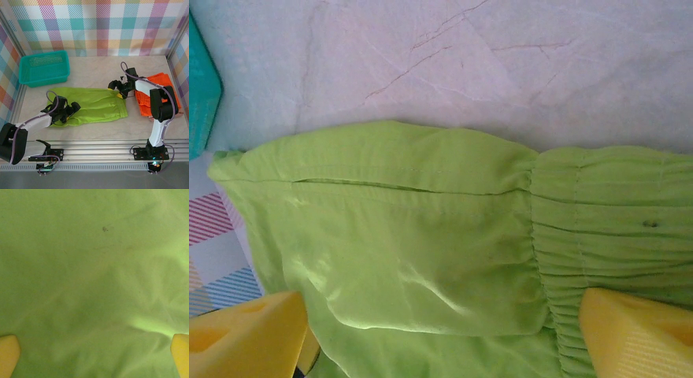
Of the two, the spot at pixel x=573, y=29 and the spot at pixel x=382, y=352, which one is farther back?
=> The spot at pixel x=382, y=352
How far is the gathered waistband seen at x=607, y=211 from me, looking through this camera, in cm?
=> 8.6 cm
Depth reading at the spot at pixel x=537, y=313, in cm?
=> 11.0 cm
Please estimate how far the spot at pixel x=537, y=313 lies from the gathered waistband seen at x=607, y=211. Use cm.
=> 4.7 cm
